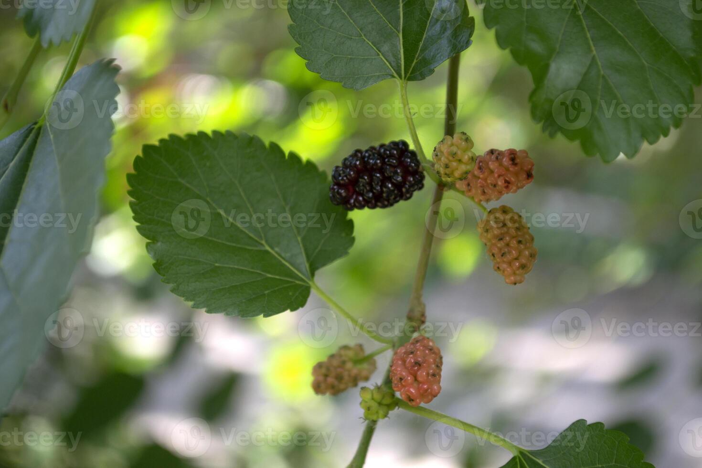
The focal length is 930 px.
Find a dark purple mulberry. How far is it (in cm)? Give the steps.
Pixel: (377, 176)
Opposite edges: (329, 191), (420, 164)
Size in pixels = √((420 − 329)² + (191 − 164)²) = 95 px
True size ≈ 2.1 cm
Distance = focal length × true size ÷ size in pixels = 930 × 2.1 ÷ 95 = 20.6 cm
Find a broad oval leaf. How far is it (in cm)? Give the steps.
Pixel: (235, 222)
Opposite edges: (130, 174), (330, 262)
Size in pixels = √((330 − 130)² + (262 − 174)²) = 219 px
True size ≈ 4.8 cm
Distance = focal length × true size ÷ size in pixels = 930 × 4.8 ÷ 219 = 20.4 cm
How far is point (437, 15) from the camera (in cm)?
19.1
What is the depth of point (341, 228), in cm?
21.5
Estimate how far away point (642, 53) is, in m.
0.196
